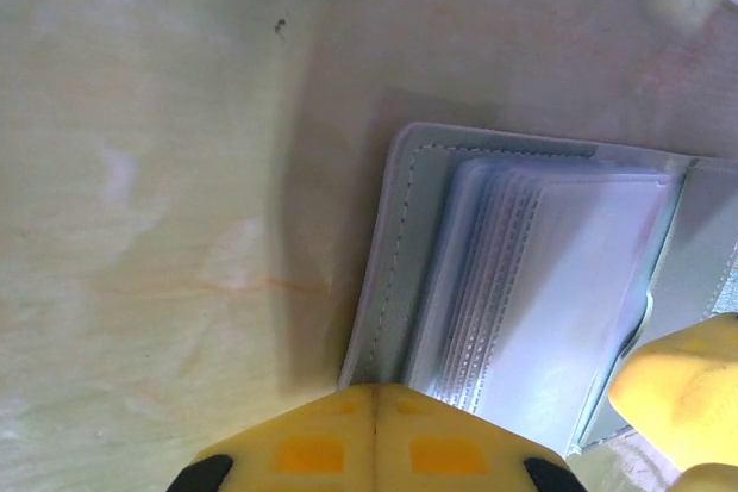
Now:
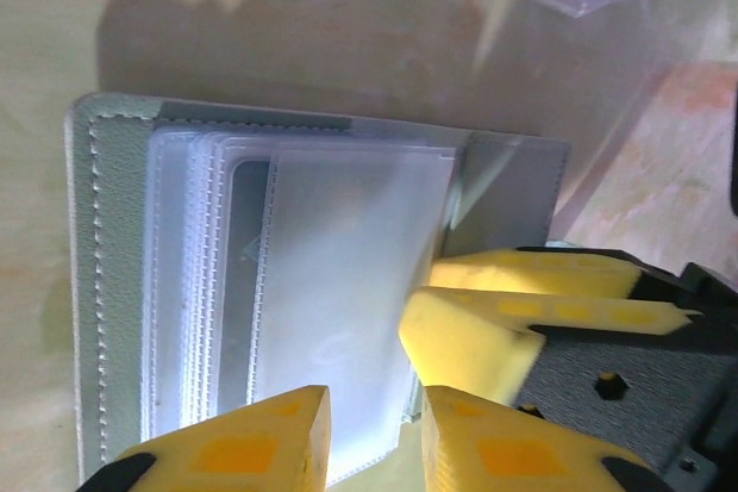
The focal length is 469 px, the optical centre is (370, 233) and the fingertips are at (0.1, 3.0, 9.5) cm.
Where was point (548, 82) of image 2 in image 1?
out of view
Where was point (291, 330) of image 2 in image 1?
[520, 363]
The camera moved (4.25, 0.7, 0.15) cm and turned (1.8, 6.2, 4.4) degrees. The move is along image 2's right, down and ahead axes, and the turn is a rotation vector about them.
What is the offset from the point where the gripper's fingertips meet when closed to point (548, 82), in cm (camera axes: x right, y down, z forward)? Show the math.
Same point in image 1: out of view, so can't triangulate
Depth by eye ≈ 16.3 cm
Right of the camera = (x - centre x) × depth / focal length = (548 - 370) × 16.3 / 469 = 6.2 cm
Down from the camera = (y - centre y) × depth / focal length = (82 - 233) × 16.3 / 469 = -5.2 cm
Offset = (right, down, depth) - fingertips = (6.2, -5.2, 16.3) - (0.1, 3.0, 9.5) = (6.1, -8.2, 6.8) cm
If I closed now, would that point be between the fingertips? no
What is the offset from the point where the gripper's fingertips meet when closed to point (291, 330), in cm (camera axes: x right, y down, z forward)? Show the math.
Same point in image 1: (520, 363)
Lens distortion: small
With the camera's turn undone = (520, 363) rotated by (-1.8, -6.2, -4.4) degrees = (477, 365)
Shift in x = 477 - 291 = 186 px
Pixels from centre = 477 - 370 = 107 px
Depth = (focal length × move right - pixels from centre × move ahead) / shift = (469 × 4.25 - 107 × 0.15) / 186 = (1993.25 - 16.05) / 186 = 1977.2 / 186 = 10.6 cm
Right of the camera = (x - centre x) × depth / focal length = (291 - 370) × 10.6 / 469 = -1.8 cm
Down from the camera = (y - centre y) × depth / focal length = (330 - 233) × 10.6 / 469 = 2.2 cm
Offset = (right, down, depth) - fingertips = (-1.8, 2.2, 10.6) - (0.1, 3.0, 9.5) = (-1.9, -0.8, 1.1) cm
If I closed now, would that point be between the fingertips? maybe
